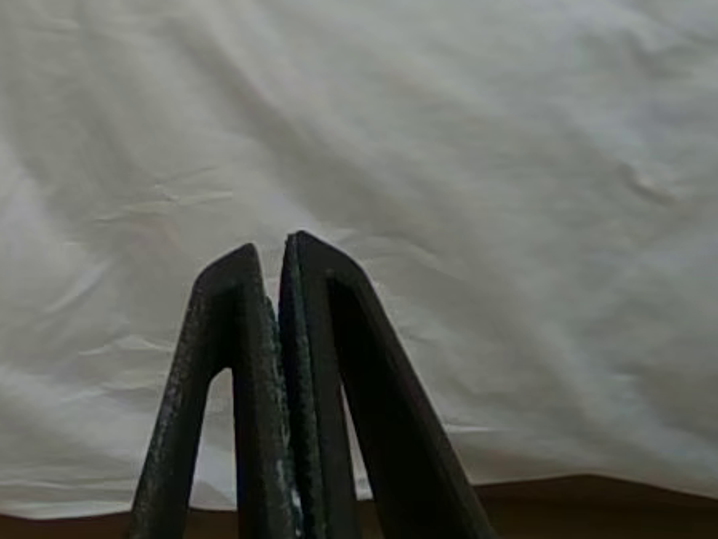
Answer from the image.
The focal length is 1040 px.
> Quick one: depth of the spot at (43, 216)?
The camera is 59.1 centimeters from the spot at (43, 216).
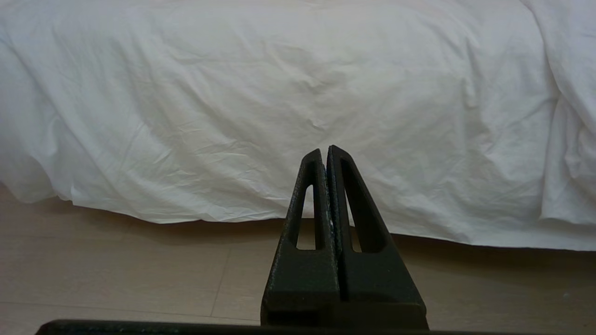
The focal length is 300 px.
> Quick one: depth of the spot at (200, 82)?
The camera is 57.4 centimeters from the spot at (200, 82).
